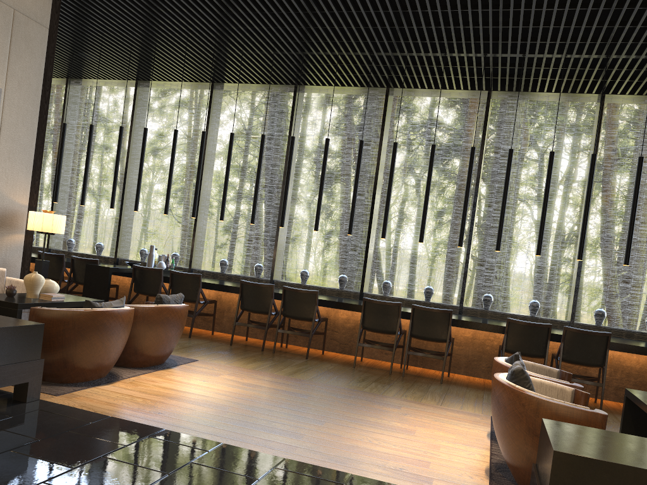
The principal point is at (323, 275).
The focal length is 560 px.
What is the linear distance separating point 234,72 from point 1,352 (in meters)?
6.54

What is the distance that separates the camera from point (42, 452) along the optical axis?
9.42ft

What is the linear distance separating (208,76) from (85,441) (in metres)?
7.29

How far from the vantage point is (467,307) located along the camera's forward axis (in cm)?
817

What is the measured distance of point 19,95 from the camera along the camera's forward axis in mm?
6038

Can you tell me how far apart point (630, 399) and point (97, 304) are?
3.97 m

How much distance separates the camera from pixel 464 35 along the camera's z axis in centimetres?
638

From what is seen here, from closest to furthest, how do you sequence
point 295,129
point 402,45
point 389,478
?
1. point 389,478
2. point 402,45
3. point 295,129

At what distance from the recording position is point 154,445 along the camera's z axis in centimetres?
317

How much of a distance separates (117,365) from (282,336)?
2628mm

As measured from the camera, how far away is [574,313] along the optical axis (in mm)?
7693

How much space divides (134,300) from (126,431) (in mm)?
5318

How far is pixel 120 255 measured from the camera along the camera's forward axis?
9966mm

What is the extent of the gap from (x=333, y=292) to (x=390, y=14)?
13.3 feet

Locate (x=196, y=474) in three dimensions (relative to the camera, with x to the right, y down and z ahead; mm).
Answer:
(-646, 1010, 2837)

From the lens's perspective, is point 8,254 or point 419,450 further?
point 8,254

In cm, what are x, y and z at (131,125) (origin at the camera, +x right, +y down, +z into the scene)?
(-337, -263, 984)

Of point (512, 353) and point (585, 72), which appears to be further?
point (585, 72)

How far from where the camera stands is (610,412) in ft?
19.1

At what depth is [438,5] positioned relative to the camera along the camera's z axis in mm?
5746

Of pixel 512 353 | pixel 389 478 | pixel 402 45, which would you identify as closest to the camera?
pixel 389 478

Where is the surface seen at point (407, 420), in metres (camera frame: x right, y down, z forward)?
(0.67, 1.15, 4.45)
